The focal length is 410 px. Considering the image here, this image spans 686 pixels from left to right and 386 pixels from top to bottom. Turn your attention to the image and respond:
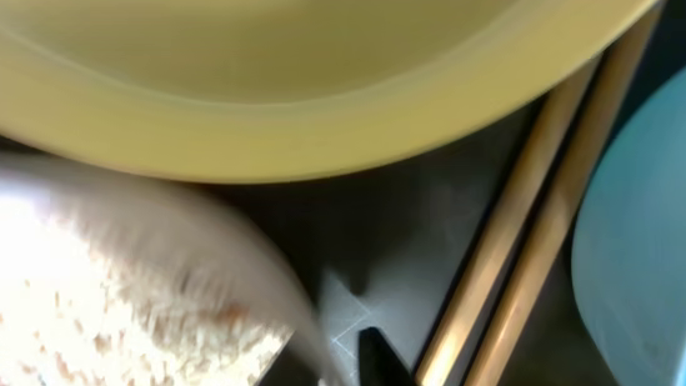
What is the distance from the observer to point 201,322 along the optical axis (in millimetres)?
98

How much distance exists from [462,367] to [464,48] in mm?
87

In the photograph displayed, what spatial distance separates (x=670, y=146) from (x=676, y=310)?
0.111 feet

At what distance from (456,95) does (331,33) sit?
1.14 inches

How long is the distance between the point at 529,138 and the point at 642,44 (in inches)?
1.23

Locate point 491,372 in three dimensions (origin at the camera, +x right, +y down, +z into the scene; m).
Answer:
(0.043, 0.053, 0.118)

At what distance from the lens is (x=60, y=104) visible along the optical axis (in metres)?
0.08

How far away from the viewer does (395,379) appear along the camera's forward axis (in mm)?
69

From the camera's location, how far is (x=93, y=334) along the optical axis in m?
0.10

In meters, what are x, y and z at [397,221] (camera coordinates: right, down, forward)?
(0.014, 0.007, 0.102)

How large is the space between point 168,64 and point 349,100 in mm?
39

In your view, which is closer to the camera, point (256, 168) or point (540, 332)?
point (256, 168)

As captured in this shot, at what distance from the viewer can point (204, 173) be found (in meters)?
0.08

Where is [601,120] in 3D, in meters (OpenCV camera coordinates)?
(0.061, -0.017, 0.098)

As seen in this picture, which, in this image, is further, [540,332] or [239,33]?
[540,332]

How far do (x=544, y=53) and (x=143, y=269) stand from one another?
100 millimetres

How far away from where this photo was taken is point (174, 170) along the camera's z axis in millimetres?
80

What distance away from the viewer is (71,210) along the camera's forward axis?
0.09 meters

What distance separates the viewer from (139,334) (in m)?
0.10

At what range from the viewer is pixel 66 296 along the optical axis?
0.10 m
